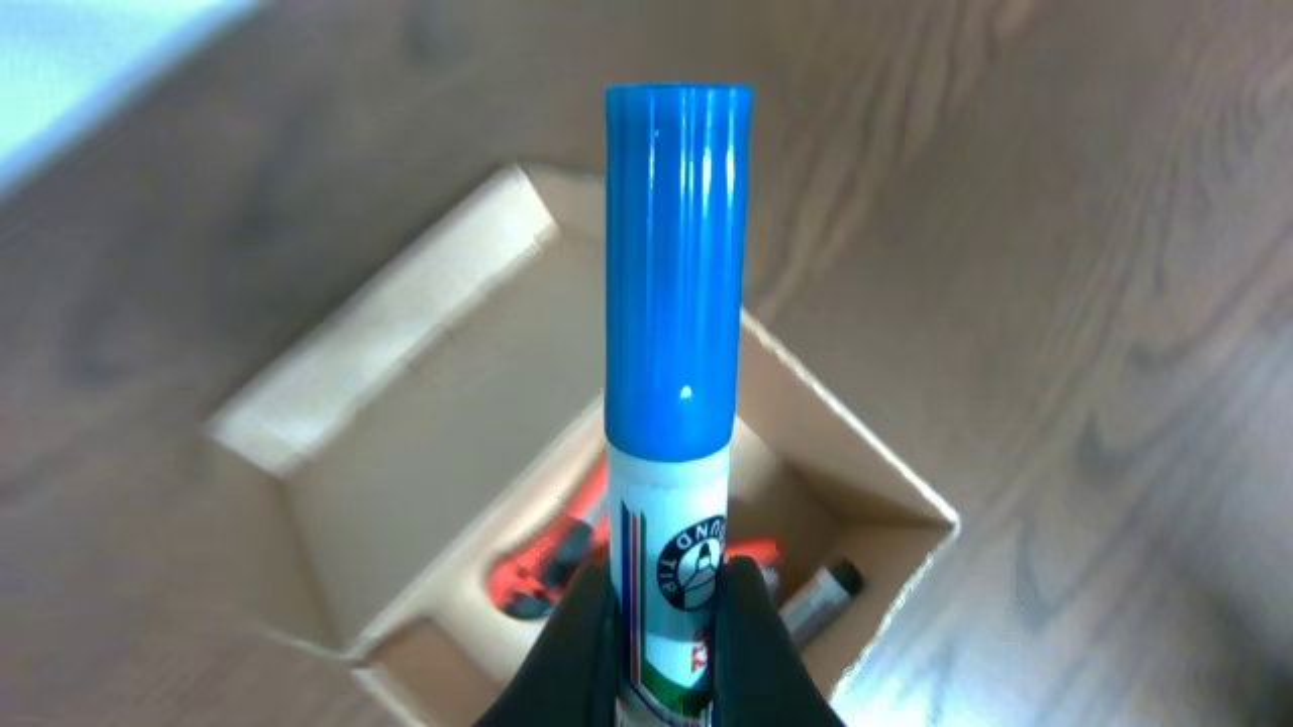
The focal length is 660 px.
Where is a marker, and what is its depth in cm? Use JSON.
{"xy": [675, 124], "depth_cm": 6.3}
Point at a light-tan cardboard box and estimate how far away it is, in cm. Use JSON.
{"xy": [407, 445], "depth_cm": 29.4}
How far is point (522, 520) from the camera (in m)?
0.333
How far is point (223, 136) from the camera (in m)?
0.356
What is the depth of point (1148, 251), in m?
0.419
